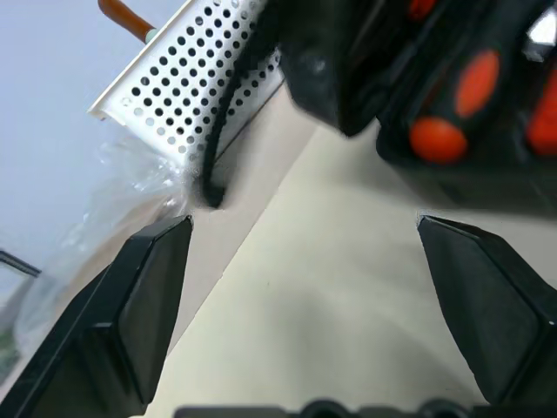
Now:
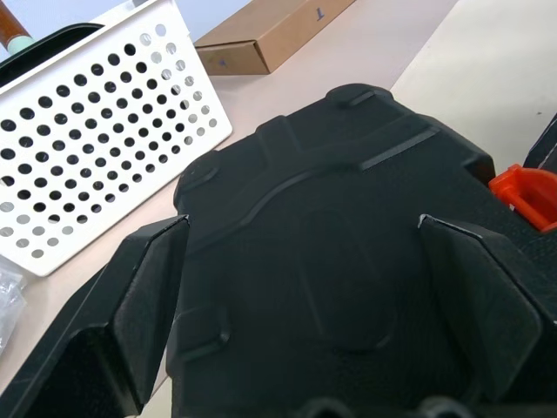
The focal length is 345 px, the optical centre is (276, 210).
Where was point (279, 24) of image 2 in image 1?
out of view
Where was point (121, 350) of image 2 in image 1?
on the gripper
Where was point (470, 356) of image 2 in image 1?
on the gripper
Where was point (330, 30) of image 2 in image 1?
out of view
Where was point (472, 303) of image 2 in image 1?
on the gripper
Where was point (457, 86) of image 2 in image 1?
out of view
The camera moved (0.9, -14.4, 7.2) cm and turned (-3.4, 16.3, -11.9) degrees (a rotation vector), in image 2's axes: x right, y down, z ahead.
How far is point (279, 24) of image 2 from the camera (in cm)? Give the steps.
Match in image 1: out of view, so can't triangulate
Depth by eye ~ 42.0 cm
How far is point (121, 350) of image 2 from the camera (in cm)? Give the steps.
Match in image 1: it moves with the camera, so can't triangulate
Depth by eye ~ 6.1 cm
